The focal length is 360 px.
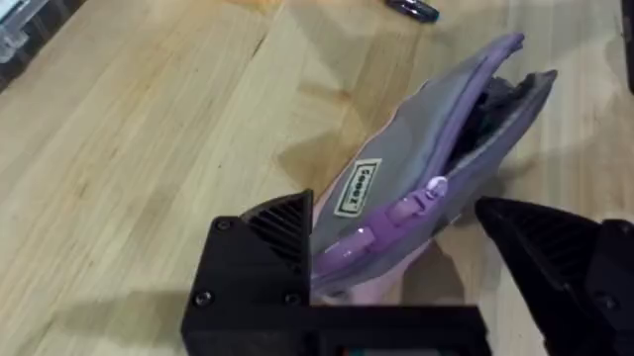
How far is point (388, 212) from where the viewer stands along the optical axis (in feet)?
0.633

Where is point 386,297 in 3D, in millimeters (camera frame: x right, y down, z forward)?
(51, 81, 254)

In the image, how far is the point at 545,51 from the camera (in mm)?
396

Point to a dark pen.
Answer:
(411, 8)

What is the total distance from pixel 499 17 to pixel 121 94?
392 mm

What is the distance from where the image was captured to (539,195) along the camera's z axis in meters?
0.319

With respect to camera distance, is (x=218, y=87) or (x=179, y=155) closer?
(x=179, y=155)

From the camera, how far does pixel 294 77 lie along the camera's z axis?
1.009 feet

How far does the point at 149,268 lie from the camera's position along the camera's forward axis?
22.7 centimetres

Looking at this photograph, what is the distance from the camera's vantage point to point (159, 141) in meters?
0.259

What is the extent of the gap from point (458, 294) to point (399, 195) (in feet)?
0.401

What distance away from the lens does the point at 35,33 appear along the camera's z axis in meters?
0.255

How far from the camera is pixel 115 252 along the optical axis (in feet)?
0.740

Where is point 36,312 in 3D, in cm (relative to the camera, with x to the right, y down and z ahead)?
(-15.8, 7.5, 20.5)

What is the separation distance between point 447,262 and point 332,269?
0.118 meters

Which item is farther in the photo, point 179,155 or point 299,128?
point 299,128

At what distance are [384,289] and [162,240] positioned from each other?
0.154 meters

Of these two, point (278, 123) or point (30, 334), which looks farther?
point (278, 123)
